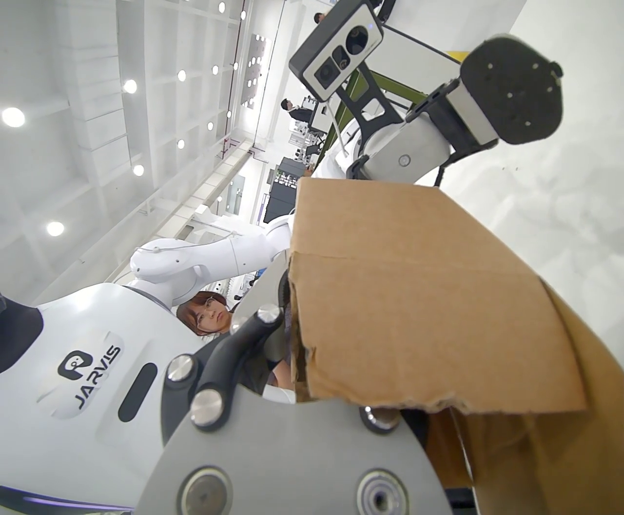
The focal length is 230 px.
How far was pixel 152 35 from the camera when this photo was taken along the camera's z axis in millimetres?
4130

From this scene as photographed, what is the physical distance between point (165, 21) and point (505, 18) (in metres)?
5.993

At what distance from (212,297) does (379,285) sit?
1071mm

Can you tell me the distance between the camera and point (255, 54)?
21.576ft

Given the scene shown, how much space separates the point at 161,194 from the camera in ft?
19.151

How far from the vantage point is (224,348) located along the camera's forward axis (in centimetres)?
7.2

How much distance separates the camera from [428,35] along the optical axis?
6.395ft

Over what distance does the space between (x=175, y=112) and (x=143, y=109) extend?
0.945 meters

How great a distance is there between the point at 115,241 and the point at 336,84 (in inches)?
239.90

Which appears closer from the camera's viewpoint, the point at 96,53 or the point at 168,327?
the point at 168,327

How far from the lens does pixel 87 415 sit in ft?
0.741

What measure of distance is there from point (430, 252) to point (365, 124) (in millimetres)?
205

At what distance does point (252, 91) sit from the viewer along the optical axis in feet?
23.018

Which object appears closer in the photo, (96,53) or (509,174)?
(509,174)

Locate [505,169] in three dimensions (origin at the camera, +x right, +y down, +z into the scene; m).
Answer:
(0.290, -0.111, 0.311)

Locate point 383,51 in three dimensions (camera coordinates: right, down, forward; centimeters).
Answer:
(44.0, -107.4, 120.2)

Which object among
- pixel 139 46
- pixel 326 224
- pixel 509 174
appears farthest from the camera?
pixel 139 46

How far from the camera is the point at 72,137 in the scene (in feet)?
12.180

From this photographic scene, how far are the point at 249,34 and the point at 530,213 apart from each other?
883.4cm

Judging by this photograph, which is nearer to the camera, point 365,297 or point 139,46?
point 365,297

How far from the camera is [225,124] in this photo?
7.326 m

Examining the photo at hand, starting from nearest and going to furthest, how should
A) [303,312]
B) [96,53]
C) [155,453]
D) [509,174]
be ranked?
1. [303,312]
2. [155,453]
3. [509,174]
4. [96,53]

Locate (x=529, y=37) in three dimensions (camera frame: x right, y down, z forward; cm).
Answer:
(35.4, -32.7, 30.5)
